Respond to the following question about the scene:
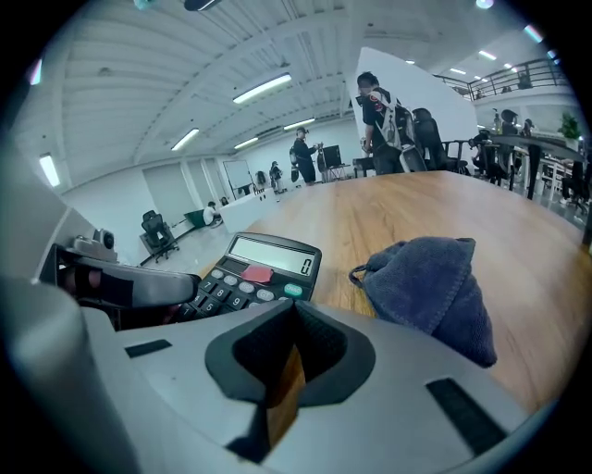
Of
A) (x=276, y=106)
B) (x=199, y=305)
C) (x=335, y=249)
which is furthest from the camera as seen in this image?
(x=276, y=106)

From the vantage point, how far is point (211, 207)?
431.0 cm

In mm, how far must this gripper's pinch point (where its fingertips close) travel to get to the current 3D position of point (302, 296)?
14

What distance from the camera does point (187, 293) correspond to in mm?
98

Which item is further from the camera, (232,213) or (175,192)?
(175,192)

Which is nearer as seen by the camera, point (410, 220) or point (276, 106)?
point (410, 220)

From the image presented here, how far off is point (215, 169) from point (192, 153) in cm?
123.7

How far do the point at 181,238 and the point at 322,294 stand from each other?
5.52 meters

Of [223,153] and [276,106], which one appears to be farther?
[223,153]

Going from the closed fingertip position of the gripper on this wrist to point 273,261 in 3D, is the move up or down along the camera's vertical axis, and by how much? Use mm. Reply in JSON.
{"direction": "up", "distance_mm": 26}

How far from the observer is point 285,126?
176.80 inches

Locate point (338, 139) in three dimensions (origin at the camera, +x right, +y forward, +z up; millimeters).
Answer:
(1690, 4657, 3656)

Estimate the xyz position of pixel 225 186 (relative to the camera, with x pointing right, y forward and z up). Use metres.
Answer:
(-3.103, 5.728, 2.134)

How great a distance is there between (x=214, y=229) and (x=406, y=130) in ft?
14.90

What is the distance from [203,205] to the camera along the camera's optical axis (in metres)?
5.00

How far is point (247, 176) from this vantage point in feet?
14.56

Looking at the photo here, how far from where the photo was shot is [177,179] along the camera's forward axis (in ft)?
13.41

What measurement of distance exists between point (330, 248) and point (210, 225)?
502.0cm

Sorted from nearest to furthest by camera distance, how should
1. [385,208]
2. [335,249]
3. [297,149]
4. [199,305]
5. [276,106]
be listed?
[199,305]
[335,249]
[385,208]
[297,149]
[276,106]

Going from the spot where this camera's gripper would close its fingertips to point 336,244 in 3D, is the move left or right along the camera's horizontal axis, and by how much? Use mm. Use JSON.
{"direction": "right", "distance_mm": 75}

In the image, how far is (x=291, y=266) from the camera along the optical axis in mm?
128

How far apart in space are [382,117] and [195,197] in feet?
20.07

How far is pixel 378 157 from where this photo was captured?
118.3cm

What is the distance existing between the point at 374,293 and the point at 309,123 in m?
6.24

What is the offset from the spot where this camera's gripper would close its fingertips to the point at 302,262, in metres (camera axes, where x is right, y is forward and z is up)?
(0.015, 0.022, 0.026)

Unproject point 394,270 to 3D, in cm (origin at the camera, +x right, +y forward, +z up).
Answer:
(8.2, 9.8, -3.0)

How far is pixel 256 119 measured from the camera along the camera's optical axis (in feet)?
12.40
